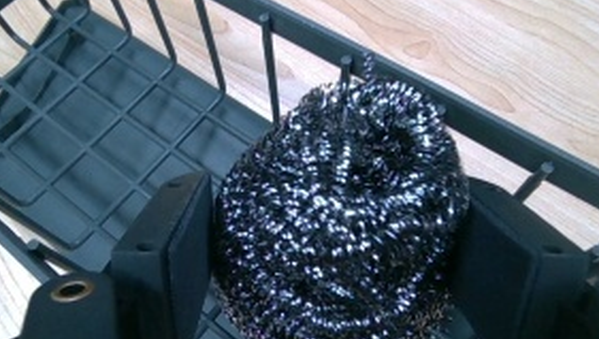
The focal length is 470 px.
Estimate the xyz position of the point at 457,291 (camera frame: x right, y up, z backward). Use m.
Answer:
(0.032, -0.024, -0.092)

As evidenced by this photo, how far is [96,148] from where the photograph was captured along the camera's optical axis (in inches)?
7.92

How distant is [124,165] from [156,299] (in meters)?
0.139

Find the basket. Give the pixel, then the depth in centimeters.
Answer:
(39, 109), 20.2 centimeters

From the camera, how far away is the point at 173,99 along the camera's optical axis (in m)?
0.210

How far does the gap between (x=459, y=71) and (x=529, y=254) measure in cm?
18.9

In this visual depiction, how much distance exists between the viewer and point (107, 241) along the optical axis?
0.185 metres

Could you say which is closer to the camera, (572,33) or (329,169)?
(329,169)

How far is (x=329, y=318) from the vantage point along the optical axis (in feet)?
0.273

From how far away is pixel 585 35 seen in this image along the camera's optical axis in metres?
0.252

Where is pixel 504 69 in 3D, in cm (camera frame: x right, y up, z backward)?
(10.5, 5.1, -24.3)

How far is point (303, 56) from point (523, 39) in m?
0.117

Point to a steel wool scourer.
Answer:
[333,227]

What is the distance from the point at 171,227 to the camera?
0.078 meters

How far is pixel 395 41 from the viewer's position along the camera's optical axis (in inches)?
10.01

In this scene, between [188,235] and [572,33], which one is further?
[572,33]

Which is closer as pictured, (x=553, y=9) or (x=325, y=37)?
(x=325, y=37)

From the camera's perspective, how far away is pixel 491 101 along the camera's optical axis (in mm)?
234
